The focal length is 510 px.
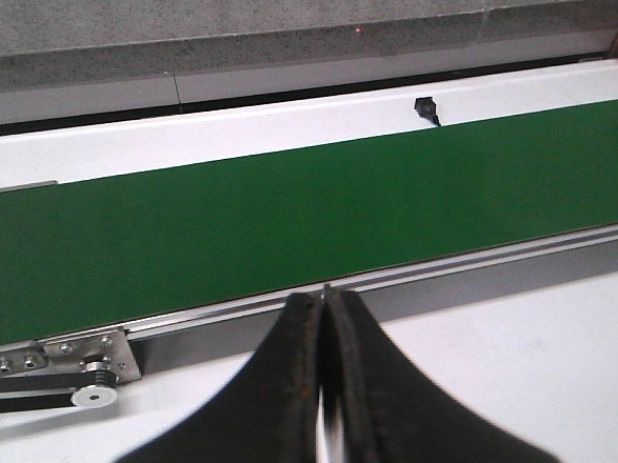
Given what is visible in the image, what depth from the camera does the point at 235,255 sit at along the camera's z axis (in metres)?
0.383

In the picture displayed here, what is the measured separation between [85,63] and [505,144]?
43.2cm

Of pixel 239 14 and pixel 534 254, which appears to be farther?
pixel 239 14

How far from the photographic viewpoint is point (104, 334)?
1.130 ft

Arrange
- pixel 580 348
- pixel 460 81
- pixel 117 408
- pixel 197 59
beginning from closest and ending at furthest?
pixel 117 408, pixel 580 348, pixel 197 59, pixel 460 81

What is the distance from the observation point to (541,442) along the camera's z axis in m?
0.362

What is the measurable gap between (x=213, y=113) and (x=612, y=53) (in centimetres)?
55.3

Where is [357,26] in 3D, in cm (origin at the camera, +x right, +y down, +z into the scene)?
(5.5, -23.3, 57.7)

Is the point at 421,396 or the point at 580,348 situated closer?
the point at 421,396

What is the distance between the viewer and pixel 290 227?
0.401 metres

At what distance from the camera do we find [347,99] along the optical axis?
2.103 feet

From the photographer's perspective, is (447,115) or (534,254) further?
(447,115)

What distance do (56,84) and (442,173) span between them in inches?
16.55

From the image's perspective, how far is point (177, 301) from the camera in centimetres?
35.7

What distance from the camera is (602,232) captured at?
0.402m

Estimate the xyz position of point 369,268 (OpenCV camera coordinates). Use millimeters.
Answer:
(43, 27, 374)

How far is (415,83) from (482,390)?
41.9 cm

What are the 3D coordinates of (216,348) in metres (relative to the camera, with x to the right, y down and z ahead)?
(-0.072, 0.092, 0.412)

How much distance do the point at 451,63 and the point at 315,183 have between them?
33.9 centimetres

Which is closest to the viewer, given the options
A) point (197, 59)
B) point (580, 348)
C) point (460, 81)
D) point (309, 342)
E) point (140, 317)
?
point (309, 342)

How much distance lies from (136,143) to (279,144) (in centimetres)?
16.0

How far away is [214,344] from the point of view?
0.415 metres

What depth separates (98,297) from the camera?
1.178 feet
